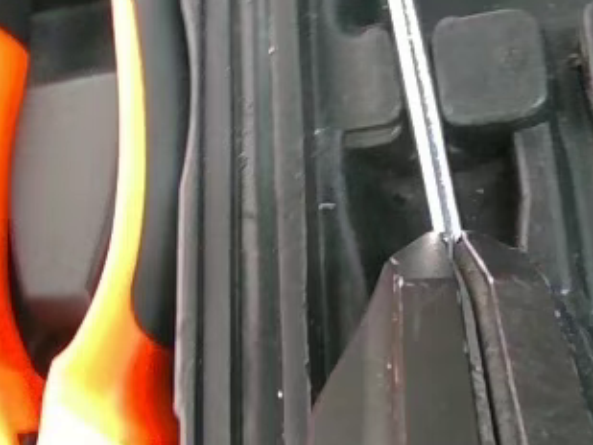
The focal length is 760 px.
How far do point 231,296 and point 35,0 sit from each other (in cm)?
8.7

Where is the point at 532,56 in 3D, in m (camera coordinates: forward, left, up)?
(0.112, -0.036, 0.025)

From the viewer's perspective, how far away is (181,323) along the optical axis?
11.3 centimetres

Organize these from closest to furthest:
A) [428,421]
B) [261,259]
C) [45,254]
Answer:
[428,421] < [261,259] < [45,254]

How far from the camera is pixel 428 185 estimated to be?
0.115 meters

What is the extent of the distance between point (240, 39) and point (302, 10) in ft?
0.036

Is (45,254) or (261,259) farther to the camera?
(45,254)

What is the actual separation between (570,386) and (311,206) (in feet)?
0.189

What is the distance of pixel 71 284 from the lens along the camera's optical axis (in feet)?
0.439

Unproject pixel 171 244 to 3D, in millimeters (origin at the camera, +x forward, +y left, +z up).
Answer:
(123, 19, -3)

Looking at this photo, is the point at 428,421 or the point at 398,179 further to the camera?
the point at 398,179

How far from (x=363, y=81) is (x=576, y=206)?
39mm

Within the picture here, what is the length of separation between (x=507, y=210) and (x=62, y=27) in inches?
3.92

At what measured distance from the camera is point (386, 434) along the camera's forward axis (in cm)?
6.2

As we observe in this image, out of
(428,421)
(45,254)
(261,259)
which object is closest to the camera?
(428,421)

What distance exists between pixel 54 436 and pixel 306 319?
42 millimetres

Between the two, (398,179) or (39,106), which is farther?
(39,106)

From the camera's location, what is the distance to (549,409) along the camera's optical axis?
0.202 ft

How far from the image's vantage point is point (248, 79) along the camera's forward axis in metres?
0.122

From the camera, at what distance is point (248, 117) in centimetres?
12.0

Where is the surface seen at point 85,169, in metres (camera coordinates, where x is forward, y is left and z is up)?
(0.139, 0.036, 0.009)

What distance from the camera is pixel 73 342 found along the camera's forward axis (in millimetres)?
120

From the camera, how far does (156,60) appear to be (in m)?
0.131
